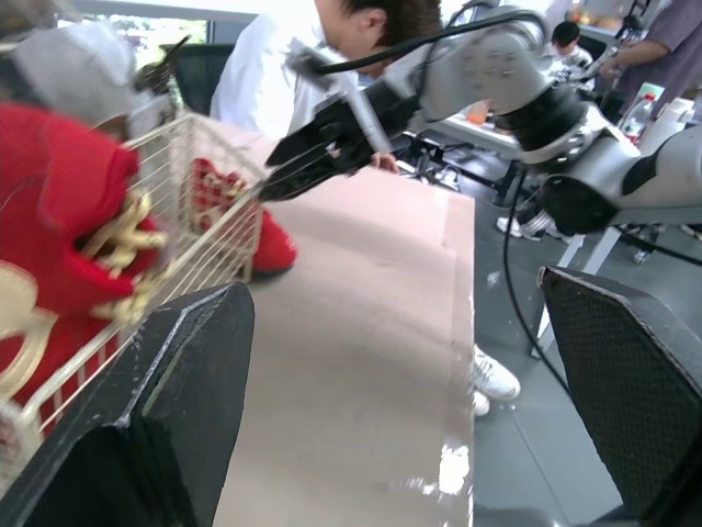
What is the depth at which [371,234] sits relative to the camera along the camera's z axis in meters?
0.52

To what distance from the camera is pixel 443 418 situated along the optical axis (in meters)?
0.31

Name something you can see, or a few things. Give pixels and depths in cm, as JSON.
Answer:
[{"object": "person", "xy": [255, 82], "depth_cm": 88.6}]

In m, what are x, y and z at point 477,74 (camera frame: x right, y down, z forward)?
(0.089, -0.135, 0.309)

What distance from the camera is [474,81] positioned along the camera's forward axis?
0.31 m

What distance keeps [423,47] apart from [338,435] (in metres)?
0.27

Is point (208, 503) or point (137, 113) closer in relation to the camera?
point (208, 503)

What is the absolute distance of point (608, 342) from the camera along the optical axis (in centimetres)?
7.4

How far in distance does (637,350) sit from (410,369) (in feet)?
0.95

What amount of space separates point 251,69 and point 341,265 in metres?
0.62

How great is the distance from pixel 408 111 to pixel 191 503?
301 millimetres

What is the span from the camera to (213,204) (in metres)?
0.38

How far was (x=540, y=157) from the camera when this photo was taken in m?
0.35

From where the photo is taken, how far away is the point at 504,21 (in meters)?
0.29

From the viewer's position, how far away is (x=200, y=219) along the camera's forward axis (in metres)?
0.39

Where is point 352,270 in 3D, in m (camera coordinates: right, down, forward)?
(-0.001, 0.009, 0.451)

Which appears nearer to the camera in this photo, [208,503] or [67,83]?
[208,503]

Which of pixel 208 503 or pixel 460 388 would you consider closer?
pixel 208 503
